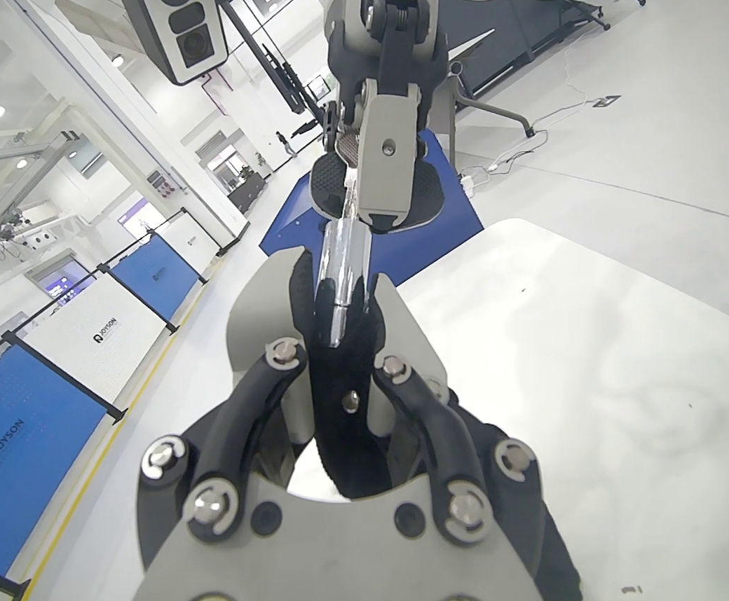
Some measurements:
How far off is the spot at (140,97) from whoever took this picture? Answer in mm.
About 4809 millimeters from the camera.
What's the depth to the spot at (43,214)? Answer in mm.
Looks like 5284 millimeters.
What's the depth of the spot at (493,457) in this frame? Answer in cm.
7.7 centimeters, roughly.
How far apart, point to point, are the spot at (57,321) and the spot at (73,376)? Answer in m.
Around 0.558 meters.
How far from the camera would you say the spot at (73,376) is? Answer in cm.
The camera is 276.6 centimeters from the spot at (73,376).
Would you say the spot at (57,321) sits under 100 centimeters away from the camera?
no
